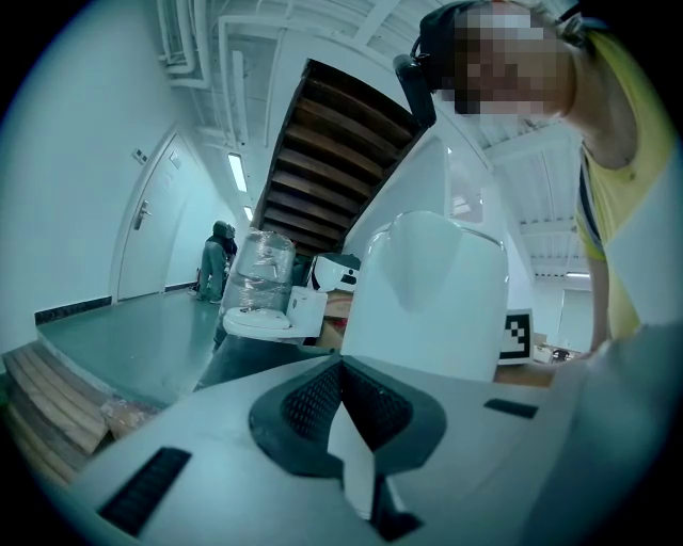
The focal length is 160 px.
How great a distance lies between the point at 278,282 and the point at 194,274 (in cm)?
319.2

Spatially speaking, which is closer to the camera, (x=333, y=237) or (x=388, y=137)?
(x=388, y=137)

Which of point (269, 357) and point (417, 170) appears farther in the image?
point (417, 170)

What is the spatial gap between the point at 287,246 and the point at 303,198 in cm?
95.6

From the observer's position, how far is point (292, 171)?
1699 mm

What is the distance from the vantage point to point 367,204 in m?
2.011

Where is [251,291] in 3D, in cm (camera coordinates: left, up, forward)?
(79.0, -15.2, 129.6)

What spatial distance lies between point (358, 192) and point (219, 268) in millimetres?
2510

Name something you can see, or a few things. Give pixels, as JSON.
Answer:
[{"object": "spout", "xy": [427, 256]}]

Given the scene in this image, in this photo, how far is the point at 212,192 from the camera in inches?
106.52

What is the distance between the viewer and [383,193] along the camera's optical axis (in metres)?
2.020

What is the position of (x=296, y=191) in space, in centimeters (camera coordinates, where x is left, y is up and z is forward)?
(58.6, 106.6, 189.5)

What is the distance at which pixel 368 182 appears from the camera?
1868 millimetres

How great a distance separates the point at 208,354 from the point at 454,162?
3263 mm

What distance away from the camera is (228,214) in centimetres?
397.6

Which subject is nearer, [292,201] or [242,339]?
[242,339]

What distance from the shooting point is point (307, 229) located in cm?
233.7

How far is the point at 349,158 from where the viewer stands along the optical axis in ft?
5.094
